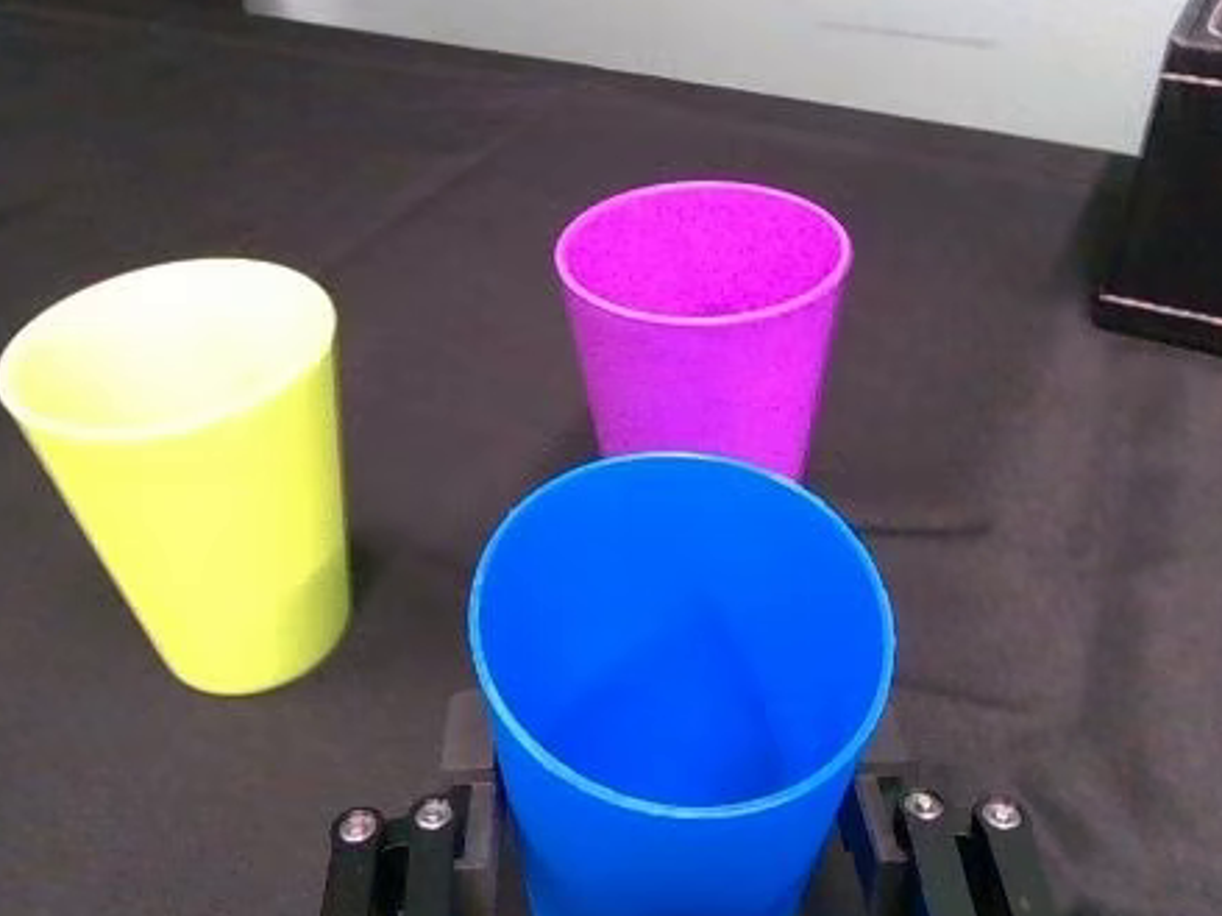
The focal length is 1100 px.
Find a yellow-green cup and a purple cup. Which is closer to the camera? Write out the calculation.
Yellow-green cup: at (171, 391), depth ≈ 24.8 cm
Purple cup: at (702, 285), depth ≈ 27.9 cm
Compare the depths: 24.8 < 27.9
Closer: yellow-green cup
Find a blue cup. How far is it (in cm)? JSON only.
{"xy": [683, 633], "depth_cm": 18.0}
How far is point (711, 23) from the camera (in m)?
0.820
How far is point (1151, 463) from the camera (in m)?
0.302
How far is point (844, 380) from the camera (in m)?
0.340
